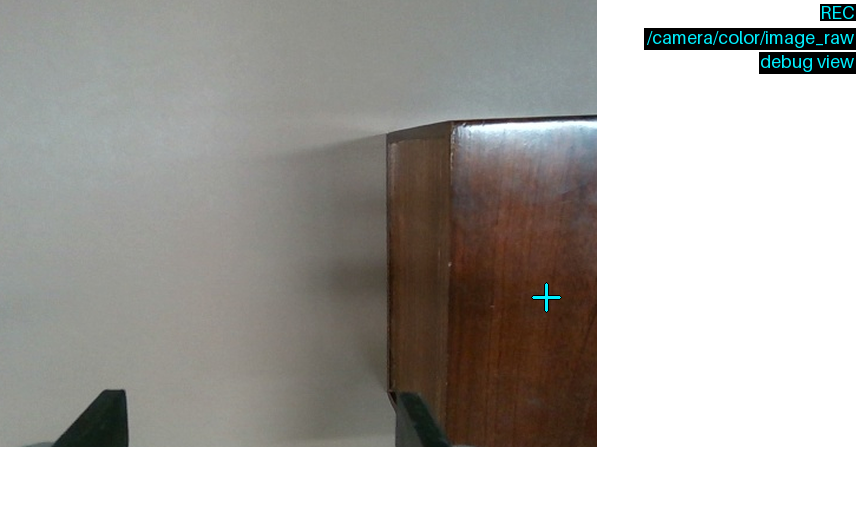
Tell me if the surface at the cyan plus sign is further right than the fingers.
Yes.
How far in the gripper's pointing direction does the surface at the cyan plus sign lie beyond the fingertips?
21.5 centimetres.
